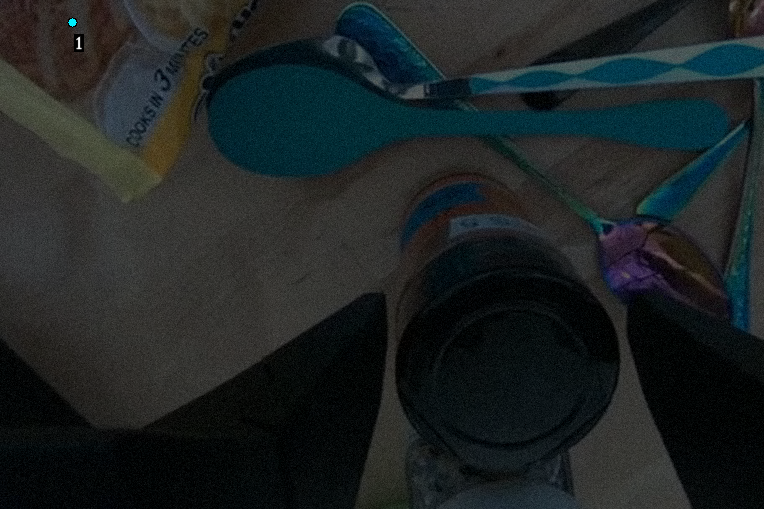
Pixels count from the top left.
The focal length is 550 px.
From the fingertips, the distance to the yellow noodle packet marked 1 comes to 12.8 centimetres.
